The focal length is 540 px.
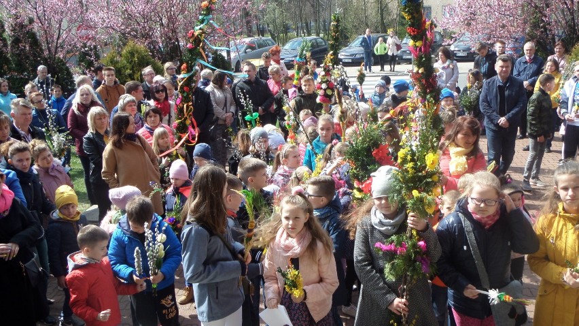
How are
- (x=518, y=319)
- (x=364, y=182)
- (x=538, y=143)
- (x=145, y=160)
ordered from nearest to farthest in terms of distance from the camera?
(x=518, y=319) < (x=364, y=182) < (x=145, y=160) < (x=538, y=143)

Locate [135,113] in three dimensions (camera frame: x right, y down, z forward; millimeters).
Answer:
(-2209, -702, 7805)

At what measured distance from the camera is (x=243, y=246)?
402cm

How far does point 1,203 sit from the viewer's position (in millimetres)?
4352

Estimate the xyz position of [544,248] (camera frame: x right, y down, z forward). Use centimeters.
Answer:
(182, 61, 388)

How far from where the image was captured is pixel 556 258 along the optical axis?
3.83 m

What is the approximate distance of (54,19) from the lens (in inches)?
666

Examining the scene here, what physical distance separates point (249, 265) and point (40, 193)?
2.57 metres

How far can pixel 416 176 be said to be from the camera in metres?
3.41

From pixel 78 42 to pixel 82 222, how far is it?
1378 cm

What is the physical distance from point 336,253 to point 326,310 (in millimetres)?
657

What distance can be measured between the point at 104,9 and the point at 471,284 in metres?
16.7

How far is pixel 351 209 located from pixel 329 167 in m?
0.54

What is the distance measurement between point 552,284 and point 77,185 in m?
8.42

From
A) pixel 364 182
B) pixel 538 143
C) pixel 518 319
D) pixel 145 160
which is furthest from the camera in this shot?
pixel 538 143

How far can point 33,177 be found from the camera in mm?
5352

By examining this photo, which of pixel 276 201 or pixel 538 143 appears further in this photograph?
pixel 538 143

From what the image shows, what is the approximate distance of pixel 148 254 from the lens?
398 cm

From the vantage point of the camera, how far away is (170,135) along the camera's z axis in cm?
736

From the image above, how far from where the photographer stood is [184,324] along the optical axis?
510cm

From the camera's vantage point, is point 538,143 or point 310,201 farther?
point 538,143

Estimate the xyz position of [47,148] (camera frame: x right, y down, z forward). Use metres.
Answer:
(-2.72, -0.17, 6.12)

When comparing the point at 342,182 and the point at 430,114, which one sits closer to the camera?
the point at 430,114
